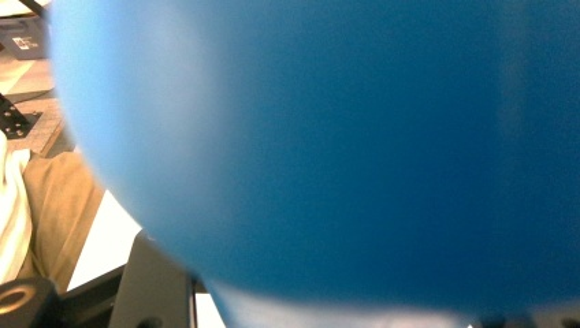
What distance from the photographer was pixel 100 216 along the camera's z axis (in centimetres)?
20.2

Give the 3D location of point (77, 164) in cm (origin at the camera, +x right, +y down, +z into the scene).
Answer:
(-25.9, 0.2, 36.1)

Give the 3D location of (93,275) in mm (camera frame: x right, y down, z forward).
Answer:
(-115, 66, 174)

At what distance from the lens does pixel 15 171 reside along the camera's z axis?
0.326 m

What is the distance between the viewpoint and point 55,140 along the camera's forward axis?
1.227 metres

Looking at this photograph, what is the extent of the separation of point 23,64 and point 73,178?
200.1cm

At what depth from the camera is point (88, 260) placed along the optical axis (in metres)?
0.180

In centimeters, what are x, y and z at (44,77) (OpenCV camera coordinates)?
(-134.2, -47.3, 161.6)

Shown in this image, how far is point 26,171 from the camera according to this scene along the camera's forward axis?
33.8 centimetres

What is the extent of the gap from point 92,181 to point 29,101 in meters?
1.552

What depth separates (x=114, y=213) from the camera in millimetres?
203

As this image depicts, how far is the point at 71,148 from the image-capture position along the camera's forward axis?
1.180 metres

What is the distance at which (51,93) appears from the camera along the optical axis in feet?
4.889

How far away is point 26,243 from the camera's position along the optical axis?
0.289 metres
